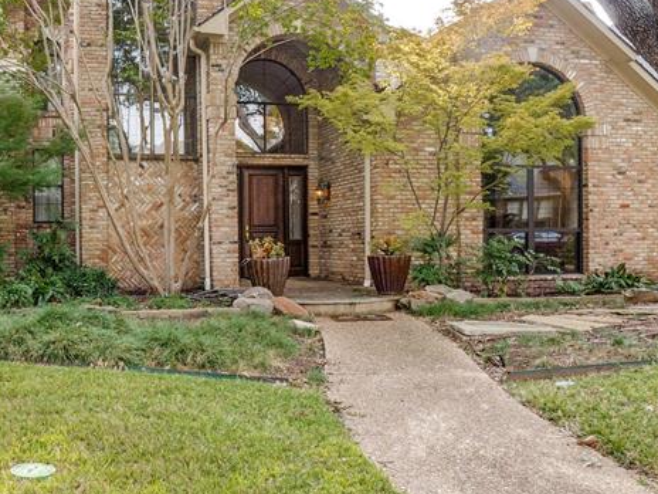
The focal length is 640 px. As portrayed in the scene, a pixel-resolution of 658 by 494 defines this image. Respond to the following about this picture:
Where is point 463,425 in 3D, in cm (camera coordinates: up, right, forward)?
(-117, 83, 457)

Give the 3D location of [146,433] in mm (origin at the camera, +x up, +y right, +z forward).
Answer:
(-1107, -1086, 3701)

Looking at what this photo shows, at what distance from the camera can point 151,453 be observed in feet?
11.3

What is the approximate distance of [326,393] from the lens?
5229mm

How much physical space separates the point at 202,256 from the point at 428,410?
19.8ft

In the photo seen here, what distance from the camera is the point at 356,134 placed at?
31.8 feet

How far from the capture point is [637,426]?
4.46m

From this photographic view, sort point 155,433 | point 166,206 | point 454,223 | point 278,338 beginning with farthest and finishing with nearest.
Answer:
1. point 454,223
2. point 166,206
3. point 278,338
4. point 155,433

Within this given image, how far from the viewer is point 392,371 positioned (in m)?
6.05

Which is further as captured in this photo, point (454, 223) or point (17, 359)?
point (454, 223)

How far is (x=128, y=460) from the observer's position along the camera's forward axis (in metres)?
3.32

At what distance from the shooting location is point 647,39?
8352 millimetres

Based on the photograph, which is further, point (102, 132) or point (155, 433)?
point (102, 132)

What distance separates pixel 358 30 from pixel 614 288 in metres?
5.83

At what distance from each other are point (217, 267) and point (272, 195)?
10.0 feet

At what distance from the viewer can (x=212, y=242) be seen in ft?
33.3

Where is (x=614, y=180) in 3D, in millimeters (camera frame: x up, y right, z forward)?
(1180, 4851, 12701)

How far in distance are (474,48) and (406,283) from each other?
12.6 feet

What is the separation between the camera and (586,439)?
14.3 ft

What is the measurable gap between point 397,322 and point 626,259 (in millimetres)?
6054

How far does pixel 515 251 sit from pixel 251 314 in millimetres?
5834

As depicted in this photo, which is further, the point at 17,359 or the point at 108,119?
the point at 108,119

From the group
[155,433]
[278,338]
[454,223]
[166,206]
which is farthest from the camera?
[454,223]
